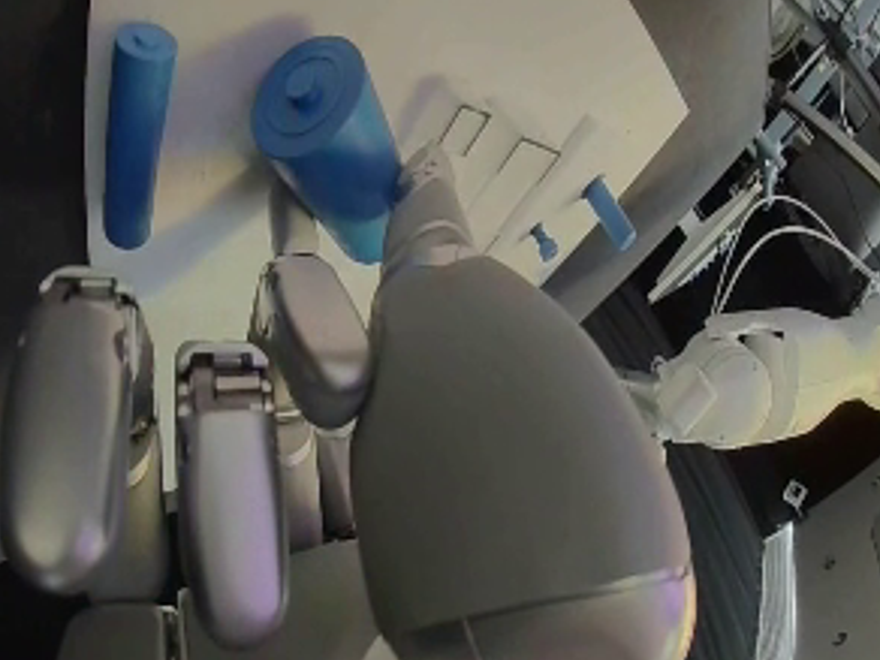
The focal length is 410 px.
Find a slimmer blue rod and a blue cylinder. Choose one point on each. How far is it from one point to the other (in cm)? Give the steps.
Slimmer blue rod: pixel (137, 128), depth ≈ 8.1 cm
Blue cylinder: pixel (336, 140), depth ≈ 9.3 cm
Gap in the image plane ≈ 4.6 cm
Depth gap = 9.3 - 8.1 = 1.2 cm
Straight-line distance = √(gap in the image plane² + depth gap²) = √(4.6² + 1.2²) = 4.8 cm
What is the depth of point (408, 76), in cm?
12.9
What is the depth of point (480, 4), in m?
0.120
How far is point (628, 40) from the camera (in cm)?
17.1
